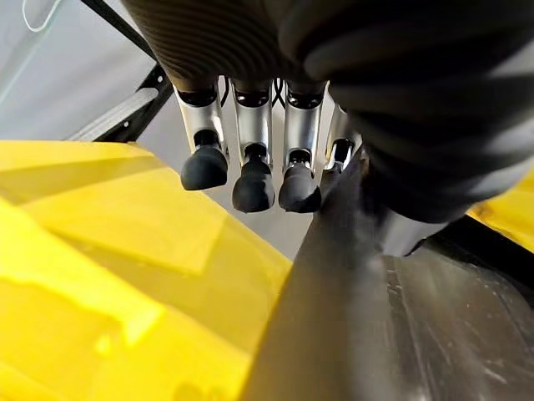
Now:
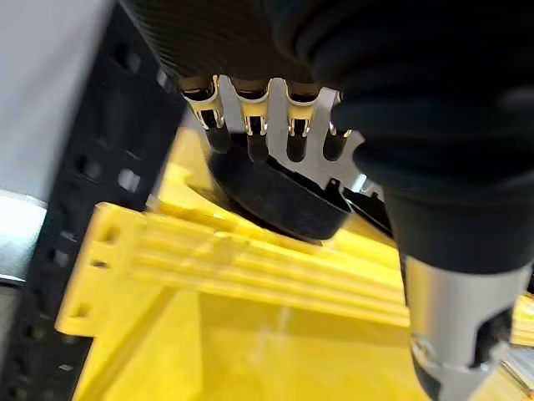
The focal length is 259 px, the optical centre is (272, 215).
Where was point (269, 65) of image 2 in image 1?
on the gripper
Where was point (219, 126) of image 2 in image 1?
moved
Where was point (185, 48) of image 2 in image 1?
on the gripper
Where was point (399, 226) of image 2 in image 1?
on the gripper
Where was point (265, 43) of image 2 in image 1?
on the gripper
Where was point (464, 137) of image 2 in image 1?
on the gripper
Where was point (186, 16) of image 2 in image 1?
on the gripper
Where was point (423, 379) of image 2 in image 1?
on the gripper
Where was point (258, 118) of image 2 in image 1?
moved
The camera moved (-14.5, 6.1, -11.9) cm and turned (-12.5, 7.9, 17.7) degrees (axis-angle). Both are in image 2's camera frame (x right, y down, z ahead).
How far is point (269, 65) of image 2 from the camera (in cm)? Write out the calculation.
In image 1: it moves with the camera, so can't triangulate
Depth ≈ 8.5 cm
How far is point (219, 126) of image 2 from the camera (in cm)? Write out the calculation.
In image 1: it moved, so can't triangulate
Depth ≈ 16.0 cm
